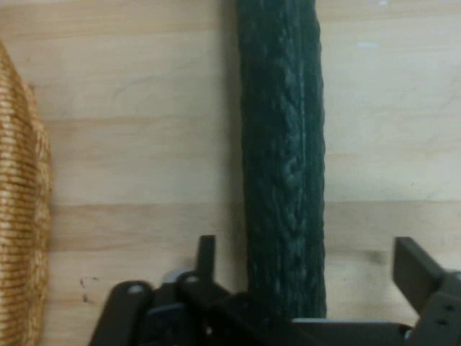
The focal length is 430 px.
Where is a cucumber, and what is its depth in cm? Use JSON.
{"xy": [279, 30], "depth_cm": 16.2}
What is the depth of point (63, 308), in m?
0.202
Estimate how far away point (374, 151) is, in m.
0.195
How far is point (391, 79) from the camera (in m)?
0.198
